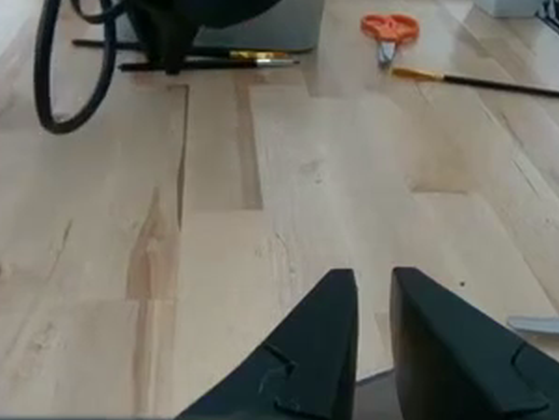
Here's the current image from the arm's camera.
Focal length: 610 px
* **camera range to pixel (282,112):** 40.3 centimeters
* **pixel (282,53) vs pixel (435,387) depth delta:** 40.0 centimeters
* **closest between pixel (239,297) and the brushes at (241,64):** pixel (239,297)
